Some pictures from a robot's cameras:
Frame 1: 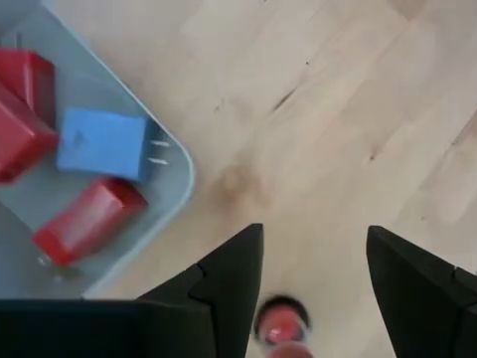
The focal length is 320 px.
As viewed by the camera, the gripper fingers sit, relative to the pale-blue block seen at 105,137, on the right.
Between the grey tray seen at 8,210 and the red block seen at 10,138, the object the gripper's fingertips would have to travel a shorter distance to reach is the red block.
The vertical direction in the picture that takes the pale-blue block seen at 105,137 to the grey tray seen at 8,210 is down.
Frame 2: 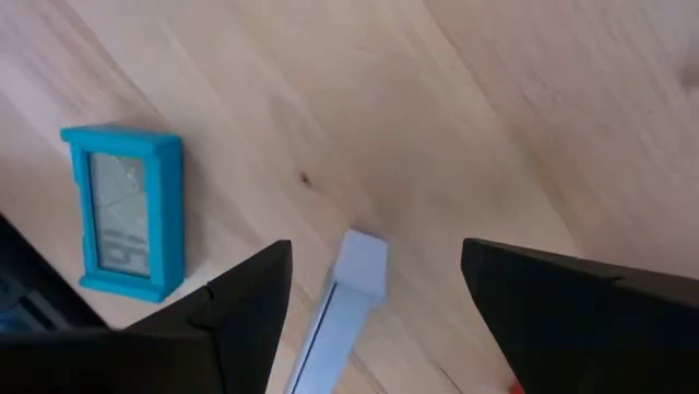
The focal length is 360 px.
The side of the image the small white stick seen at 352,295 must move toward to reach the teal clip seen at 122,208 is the left.
